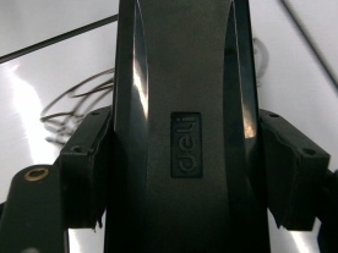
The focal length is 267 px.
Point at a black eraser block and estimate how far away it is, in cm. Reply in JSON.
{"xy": [182, 125], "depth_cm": 7.9}
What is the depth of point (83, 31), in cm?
13.2
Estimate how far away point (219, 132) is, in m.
0.078
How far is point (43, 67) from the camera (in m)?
0.126
